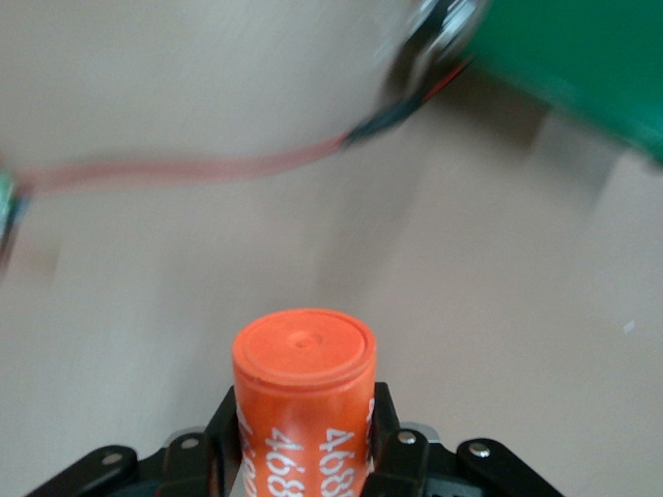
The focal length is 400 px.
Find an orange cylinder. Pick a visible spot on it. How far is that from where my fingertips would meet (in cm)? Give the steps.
Where the fingertips would meet: at (309, 404), depth ≈ 16.4 cm
Orange cylinder: at (303, 361), depth ≈ 12.1 cm
Ahead = object depth − fingertip depth = 12.1 − 16.4 = -4.3 cm
Right of the fingertips ≈ 0.1 cm
Down from the fingertips ≈ -3.0 cm
Straight-line distance = √(ahead² + right² + down²) = √((-4.3)² + 0.1² + (-3.0)²) = 5.2 cm
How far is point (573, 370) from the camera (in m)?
0.327
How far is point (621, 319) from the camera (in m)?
0.328
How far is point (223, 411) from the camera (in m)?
0.135
